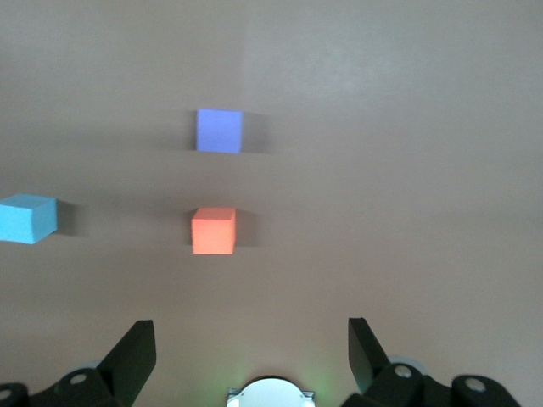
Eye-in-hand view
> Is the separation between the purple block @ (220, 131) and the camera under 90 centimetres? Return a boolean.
True
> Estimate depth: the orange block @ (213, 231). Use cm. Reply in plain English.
Along the camera's viewing axis, the orange block @ (213, 231) is 52.0 centimetres out.
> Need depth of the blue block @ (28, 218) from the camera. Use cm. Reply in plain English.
Measured from the camera, the blue block @ (28, 218) is 50.5 centimetres away.
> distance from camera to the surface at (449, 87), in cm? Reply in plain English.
The surface at (449, 87) has a depth from the camera of 52.2 centimetres.
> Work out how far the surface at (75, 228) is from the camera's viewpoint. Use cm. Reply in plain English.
Along the camera's viewing axis, the surface at (75, 228) is 58.3 centimetres out.
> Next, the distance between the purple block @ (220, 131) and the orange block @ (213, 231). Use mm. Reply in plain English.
The actual distance between the purple block @ (220, 131) and the orange block @ (213, 231) is close to 157 millimetres.
